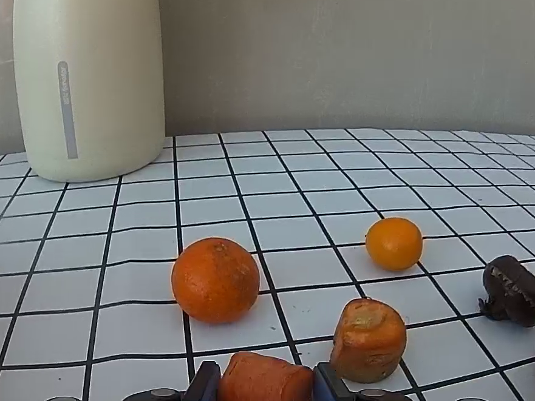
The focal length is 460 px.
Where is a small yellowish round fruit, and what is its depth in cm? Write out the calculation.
Location: (394, 241)
Opposite edges: (365, 244), (422, 244)
Apparent span = 422 - 365 = 57 px
True span ≈ 3.2 cm
Depth = focal length * true span / apparent span = 460 * 3.2 / 57 = 25.8 cm
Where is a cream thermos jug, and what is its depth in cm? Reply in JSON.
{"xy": [87, 11], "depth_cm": 27.9}
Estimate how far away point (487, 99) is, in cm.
51.6
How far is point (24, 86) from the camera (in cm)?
30.7
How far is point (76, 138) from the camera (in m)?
0.323
